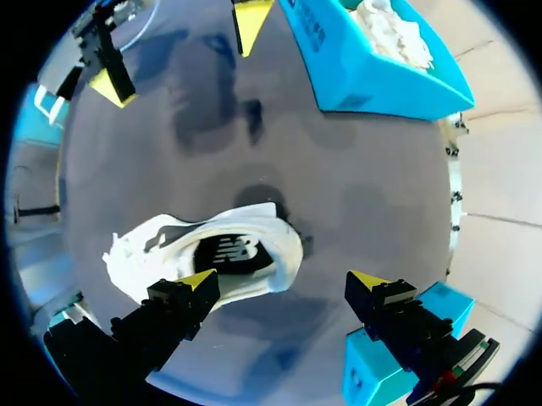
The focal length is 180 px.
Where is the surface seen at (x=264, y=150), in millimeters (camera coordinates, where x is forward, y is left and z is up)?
(229, 25, 77)

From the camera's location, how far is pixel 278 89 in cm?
22.4

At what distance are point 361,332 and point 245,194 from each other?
13.46 inches

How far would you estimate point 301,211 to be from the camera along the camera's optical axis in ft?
0.796

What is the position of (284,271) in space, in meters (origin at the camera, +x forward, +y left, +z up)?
(0.131, -0.001, -0.049)

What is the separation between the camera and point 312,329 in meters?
0.264

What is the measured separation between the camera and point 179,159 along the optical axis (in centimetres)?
21.4

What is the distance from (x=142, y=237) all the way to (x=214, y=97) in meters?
0.216

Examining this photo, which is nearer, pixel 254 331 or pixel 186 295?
pixel 186 295

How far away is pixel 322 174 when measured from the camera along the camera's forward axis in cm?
24.3

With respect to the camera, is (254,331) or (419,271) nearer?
(254,331)

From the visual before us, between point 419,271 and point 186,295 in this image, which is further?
point 419,271

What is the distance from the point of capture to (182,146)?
0.213 m

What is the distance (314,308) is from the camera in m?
0.260

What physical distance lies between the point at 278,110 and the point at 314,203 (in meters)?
0.143

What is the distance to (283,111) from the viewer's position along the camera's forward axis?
22.8 cm

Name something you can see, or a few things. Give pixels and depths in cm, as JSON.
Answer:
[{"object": "heel collar", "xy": [284, 249], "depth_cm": 13.9}]

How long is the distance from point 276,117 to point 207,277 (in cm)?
22.0
